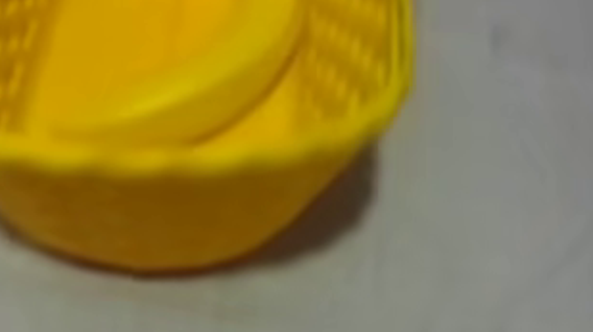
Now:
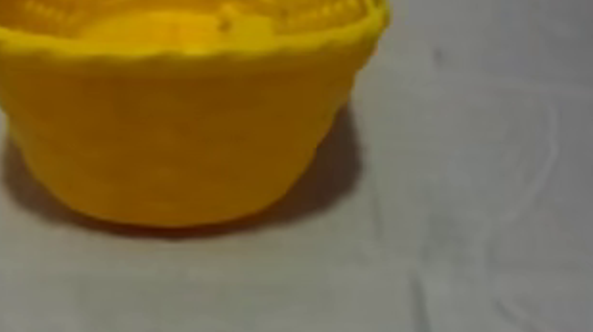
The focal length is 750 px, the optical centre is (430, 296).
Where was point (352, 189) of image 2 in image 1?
[357, 221]
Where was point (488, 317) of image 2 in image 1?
out of view
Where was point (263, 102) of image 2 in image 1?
[233, 197]
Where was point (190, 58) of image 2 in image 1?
[134, 167]
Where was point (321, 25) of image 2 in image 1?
[349, 11]
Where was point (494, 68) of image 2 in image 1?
[560, 54]
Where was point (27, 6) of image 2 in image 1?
out of view
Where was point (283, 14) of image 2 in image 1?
out of view
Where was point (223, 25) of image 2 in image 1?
out of view
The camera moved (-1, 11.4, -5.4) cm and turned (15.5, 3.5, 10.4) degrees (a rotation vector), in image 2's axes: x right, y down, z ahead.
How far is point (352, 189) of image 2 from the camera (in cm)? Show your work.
Same point in image 1: (357, 221)
Lens distortion: small
Corrected for the turn = (357, 221) rotated by (-15.5, -3.5, -10.4) degrees = (315, 444)
Parallax in y = 444 − 189 = 255 px
Pixels from centre = 444 − 296 = 148 px
Depth = (focal length × move down − pixels from centre × move ahead) / parallax = (750 × 11.4 − 148 × (-5.4)) / 255 = (8550 − (-799.2)) / 255 = 9349.2 / 255 = 36.7 cm
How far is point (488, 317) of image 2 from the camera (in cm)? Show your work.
Same point in image 1: out of view, so can't triangulate
Depth ≈ 32.7 cm
